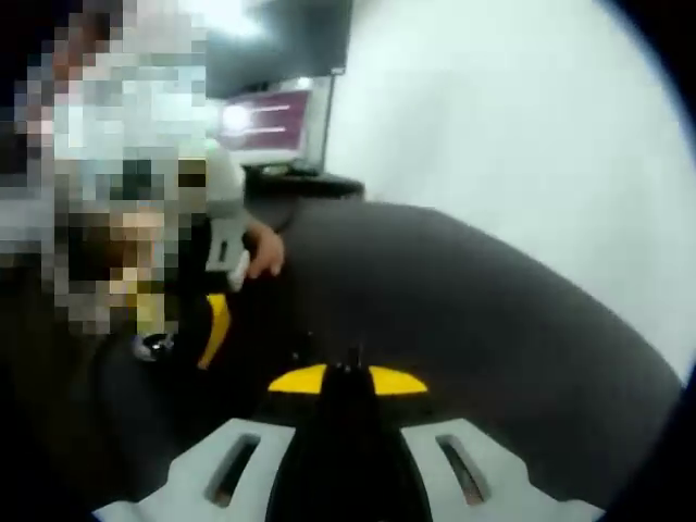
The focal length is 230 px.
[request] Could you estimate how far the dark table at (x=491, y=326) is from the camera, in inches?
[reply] 6.9
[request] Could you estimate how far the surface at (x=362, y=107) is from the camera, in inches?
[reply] 49.1
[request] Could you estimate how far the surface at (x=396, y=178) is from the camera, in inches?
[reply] 39.3
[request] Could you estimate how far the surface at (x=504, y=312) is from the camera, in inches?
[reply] 7.7
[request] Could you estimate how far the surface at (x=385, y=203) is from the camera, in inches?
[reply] 28.1
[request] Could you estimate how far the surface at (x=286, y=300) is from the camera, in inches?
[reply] 7.4
